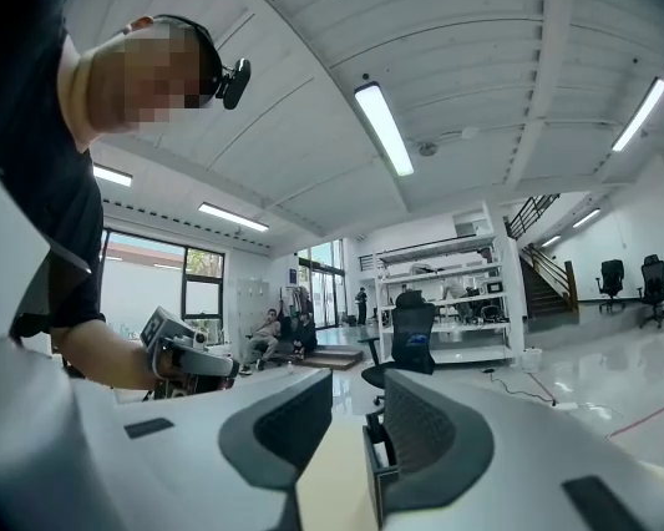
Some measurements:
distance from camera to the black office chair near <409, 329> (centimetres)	163
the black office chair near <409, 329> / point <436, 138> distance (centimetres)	217
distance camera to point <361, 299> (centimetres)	533
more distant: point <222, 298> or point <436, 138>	point <222, 298>
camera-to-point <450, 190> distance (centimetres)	273
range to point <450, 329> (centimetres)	214
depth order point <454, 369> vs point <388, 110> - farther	point <454, 369>
